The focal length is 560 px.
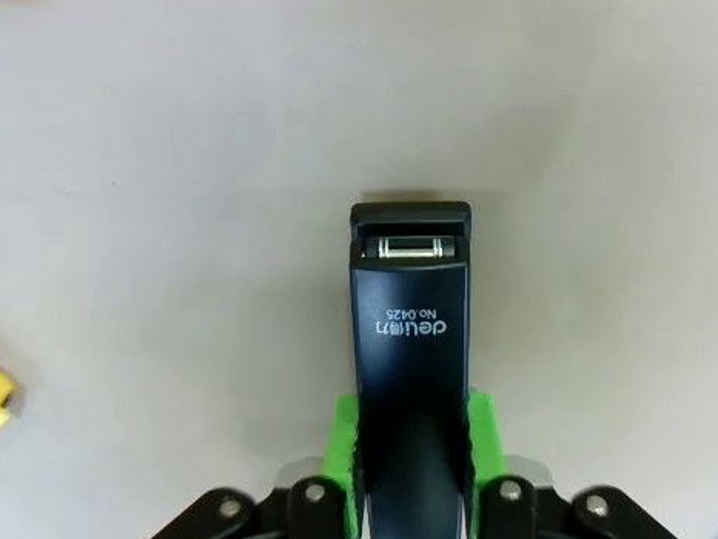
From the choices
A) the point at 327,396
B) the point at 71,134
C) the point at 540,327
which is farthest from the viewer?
the point at 327,396

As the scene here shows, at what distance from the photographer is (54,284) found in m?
0.18

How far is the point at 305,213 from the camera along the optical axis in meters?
0.16

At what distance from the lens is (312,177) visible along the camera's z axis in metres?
0.16

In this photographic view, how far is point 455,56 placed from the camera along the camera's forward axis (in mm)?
136

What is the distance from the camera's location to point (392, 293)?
11.7 cm

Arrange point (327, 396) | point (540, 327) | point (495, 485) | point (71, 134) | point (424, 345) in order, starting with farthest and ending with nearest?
point (327, 396)
point (540, 327)
point (71, 134)
point (424, 345)
point (495, 485)

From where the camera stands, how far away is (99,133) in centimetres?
15.3

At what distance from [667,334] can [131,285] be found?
7.38 inches

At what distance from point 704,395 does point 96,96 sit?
0.797 ft

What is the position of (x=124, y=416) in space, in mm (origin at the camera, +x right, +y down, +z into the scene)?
(-99, 61, 215)

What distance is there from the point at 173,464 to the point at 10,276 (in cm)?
10.6

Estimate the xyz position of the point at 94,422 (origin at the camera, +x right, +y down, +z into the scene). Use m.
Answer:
(-0.116, 0.066, 0.220)

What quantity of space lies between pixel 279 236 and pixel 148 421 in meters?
0.11

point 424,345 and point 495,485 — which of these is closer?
point 495,485

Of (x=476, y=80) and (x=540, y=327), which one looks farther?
(x=540, y=327)

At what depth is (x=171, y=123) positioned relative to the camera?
0.15 meters

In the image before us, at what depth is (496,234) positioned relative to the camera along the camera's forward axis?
16.2 centimetres

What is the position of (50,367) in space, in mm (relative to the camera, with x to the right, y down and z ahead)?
(-128, 40, 205)

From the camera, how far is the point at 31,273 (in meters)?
0.18

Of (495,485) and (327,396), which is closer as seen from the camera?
(495,485)

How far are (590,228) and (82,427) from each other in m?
0.22

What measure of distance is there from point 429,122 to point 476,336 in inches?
2.93
